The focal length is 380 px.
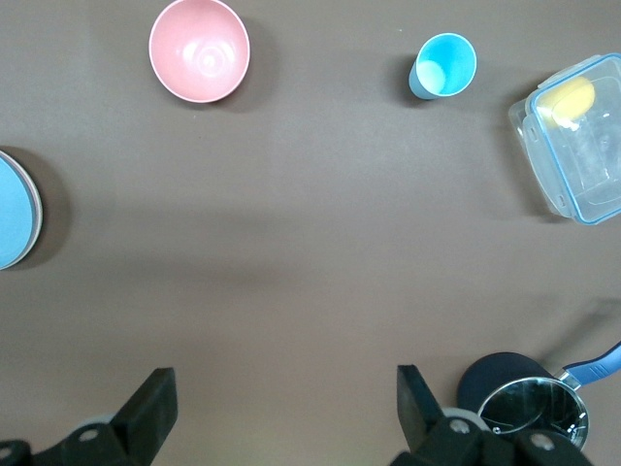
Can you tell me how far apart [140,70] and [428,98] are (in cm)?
42.7

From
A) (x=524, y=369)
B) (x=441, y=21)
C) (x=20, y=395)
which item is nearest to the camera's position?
(x=441, y=21)

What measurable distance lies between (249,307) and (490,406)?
1.321 feet

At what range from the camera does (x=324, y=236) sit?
594mm

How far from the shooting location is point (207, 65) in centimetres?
54.2

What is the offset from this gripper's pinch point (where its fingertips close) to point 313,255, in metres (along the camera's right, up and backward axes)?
(0.012, 0.026, -0.436)

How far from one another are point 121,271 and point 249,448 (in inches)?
14.98

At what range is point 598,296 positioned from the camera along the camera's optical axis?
0.606m

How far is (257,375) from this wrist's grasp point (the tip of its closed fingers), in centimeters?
51.4

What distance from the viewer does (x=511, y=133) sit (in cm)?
56.4

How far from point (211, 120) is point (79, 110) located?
0.202m

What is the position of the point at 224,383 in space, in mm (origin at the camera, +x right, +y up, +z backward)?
(-151, -256, -641)

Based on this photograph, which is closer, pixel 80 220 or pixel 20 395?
pixel 80 220

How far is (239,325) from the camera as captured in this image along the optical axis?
622mm

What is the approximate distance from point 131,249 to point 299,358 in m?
0.328

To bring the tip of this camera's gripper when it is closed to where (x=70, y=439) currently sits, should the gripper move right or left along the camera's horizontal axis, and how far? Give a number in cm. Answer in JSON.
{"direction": "left", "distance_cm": 5.6}

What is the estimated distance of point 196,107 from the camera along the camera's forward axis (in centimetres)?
56.3

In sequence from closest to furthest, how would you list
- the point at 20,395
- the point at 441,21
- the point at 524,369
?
the point at 441,21
the point at 524,369
the point at 20,395

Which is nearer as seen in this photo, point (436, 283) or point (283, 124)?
point (283, 124)

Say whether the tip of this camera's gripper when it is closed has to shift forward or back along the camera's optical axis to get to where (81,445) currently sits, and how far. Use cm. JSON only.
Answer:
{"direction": "back", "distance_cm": 6.5}

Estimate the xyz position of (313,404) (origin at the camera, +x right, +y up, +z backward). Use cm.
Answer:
(0.2, -29.3, -64.7)

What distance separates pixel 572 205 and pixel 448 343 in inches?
11.05

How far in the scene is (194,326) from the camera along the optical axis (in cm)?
62.4

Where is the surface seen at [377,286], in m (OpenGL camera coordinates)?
(0.105, -0.085, -0.608)

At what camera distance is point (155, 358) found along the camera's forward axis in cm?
63.5

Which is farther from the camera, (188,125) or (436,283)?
(436,283)

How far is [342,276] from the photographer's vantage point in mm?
606
